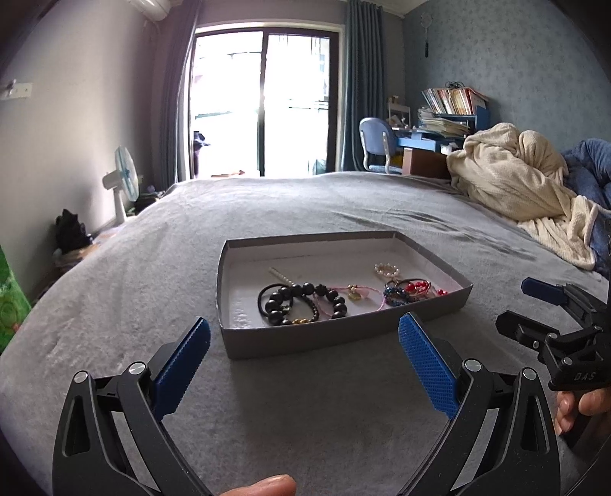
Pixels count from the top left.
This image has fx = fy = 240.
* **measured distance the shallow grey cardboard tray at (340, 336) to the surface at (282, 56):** 3.07 m.
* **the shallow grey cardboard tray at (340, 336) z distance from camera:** 0.20 m.
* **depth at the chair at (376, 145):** 1.43 m.
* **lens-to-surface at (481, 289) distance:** 0.29 m.
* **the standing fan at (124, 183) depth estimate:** 1.22 m.
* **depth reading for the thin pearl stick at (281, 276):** 0.30 m.
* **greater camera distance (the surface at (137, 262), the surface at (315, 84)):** The surface at (315, 84).
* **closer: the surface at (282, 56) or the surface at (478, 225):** The surface at (478, 225).
